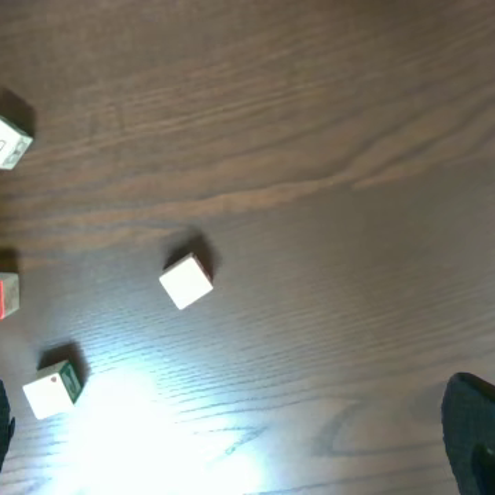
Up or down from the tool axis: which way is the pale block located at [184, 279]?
down
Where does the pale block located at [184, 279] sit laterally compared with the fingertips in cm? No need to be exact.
left by 3
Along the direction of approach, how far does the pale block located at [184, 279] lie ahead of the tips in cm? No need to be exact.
22
